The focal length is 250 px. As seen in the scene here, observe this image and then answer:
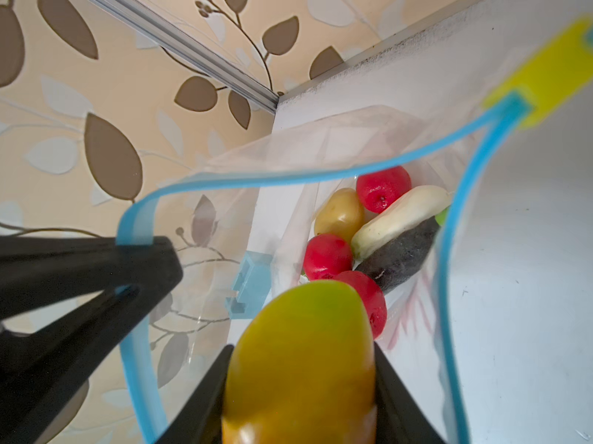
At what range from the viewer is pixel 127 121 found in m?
0.483

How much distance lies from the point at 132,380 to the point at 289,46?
529mm

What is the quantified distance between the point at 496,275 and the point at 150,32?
2.176ft

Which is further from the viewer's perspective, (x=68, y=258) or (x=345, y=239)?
(x=345, y=239)

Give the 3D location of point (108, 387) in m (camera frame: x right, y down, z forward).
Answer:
(-0.365, 0.301, 0.497)

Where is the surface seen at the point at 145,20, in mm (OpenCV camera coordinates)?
(-287, -361, 468)

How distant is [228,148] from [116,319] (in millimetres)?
570

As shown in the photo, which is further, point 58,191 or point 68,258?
point 58,191

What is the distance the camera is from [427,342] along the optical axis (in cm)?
25.9

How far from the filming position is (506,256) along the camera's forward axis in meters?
0.222

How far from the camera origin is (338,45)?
17.33 inches

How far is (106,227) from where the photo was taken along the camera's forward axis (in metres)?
0.476

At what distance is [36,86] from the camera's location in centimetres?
40.4

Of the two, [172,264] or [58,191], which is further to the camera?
[58,191]

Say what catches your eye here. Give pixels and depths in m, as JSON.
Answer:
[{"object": "mango", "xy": [300, 365], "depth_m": 0.071}]

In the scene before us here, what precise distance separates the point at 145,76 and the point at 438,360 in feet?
2.125

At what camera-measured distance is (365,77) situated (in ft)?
1.305

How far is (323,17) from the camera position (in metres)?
0.393
